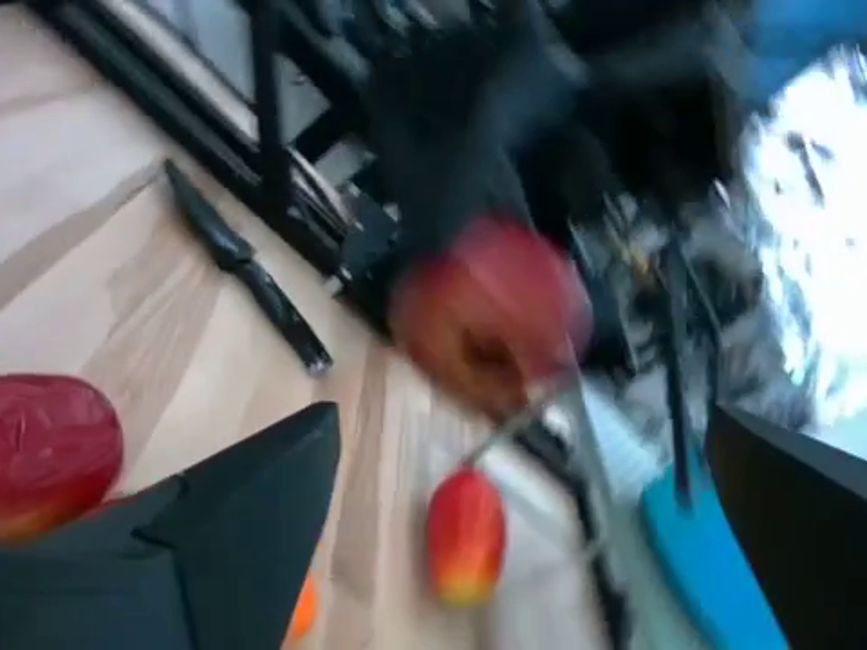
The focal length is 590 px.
### If the robot must leave behind whichever item appears nearer the top of the photo, which of the black knife at (230, 251) or the red speckled fruit at (26, 427) does it take?
(A) the black knife
(B) the red speckled fruit
(B)

### For a loop over y counting up from 0 in top-left-origin pixel coordinates, which is reached first, the red speckled fruit at (26, 427) or the black knife at (230, 251)?
(A) the black knife
(B) the red speckled fruit
(A)

### For the longest reach from an image edge to the red speckled fruit at (26, 427), should the arm enter from the left or right edge?
(A) right
(B) left
(A)

